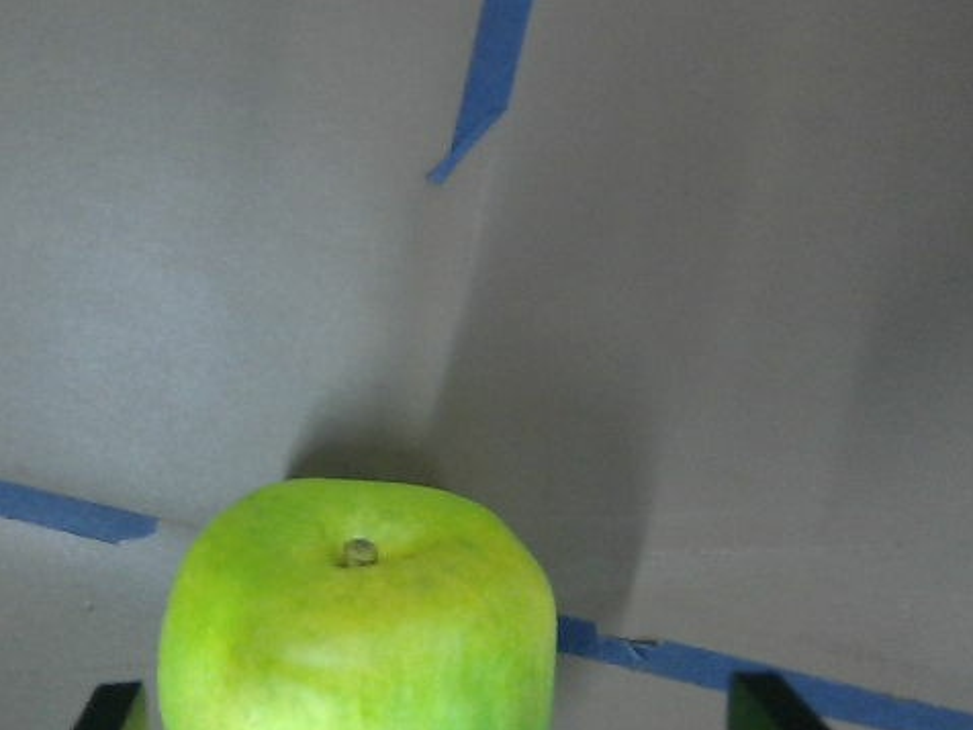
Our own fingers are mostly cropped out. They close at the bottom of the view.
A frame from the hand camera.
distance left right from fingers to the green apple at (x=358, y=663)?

Just about 0.013 m to the left.

